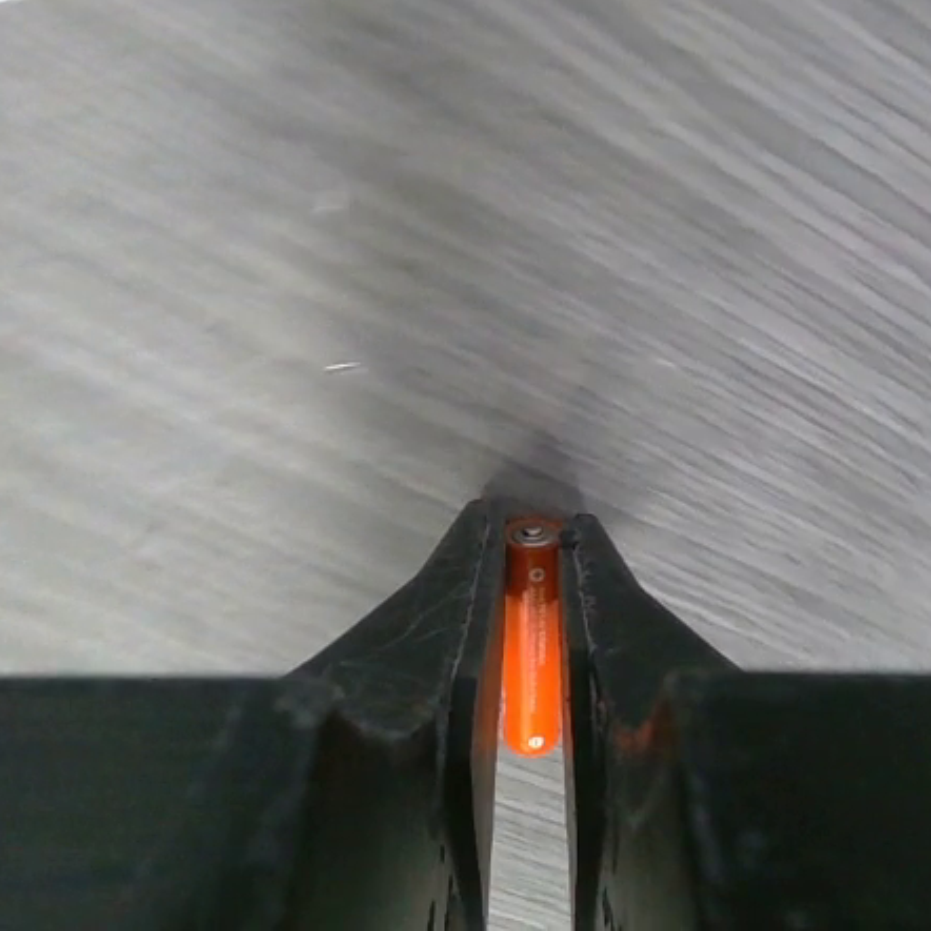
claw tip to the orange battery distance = 1.2 cm
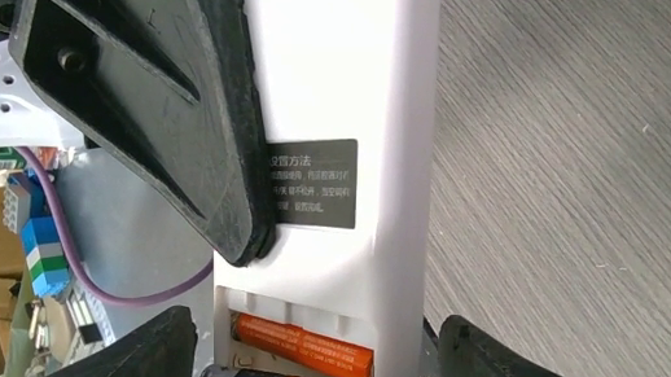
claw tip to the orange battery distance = 3.3 cm
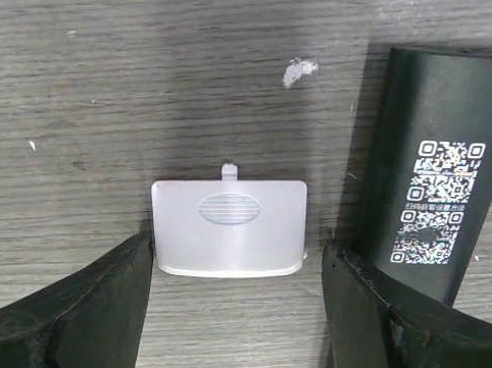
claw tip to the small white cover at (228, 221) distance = 1.4 cm
